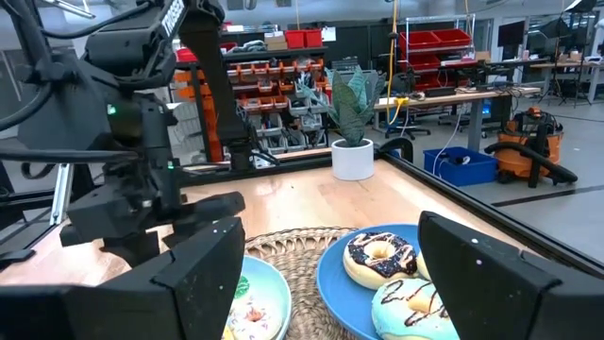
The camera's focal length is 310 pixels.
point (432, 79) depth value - 3.482 meters.
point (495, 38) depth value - 4.330 meters.
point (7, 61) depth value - 3.484 meters.
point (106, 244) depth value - 0.300 meters.
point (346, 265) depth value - 0.336 meters.
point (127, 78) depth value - 0.268 meters.
